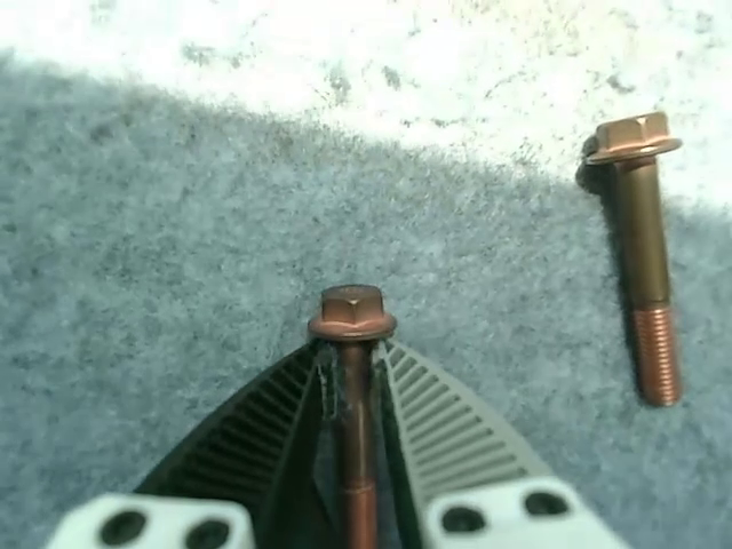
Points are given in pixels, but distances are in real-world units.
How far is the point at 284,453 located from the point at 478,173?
0.082m

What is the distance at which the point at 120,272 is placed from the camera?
122mm

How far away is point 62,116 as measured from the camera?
11.9 centimetres

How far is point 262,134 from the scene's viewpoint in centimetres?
12.4

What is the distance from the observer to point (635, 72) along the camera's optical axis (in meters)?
0.135

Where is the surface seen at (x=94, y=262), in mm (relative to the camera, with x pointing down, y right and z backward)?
(-3, -63, -121)

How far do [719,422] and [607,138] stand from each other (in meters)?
0.086

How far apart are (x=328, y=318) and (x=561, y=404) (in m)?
0.067

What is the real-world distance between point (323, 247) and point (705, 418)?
11.4 cm

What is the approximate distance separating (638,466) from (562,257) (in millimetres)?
61

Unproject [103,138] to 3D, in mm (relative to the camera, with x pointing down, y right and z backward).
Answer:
(-31, -61, -120)

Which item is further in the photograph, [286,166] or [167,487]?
[286,166]

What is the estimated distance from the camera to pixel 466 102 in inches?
5.11

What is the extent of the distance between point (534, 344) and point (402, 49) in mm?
82

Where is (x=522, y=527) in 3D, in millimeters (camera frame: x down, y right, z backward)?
(34, 21, -69)

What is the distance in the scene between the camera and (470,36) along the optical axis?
12.9 centimetres

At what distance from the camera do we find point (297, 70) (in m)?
0.124

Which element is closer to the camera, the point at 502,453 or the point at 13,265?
the point at 502,453

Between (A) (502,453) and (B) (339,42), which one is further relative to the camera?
(B) (339,42)

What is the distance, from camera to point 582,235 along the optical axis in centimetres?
13.5

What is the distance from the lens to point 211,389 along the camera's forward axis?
0.125 metres
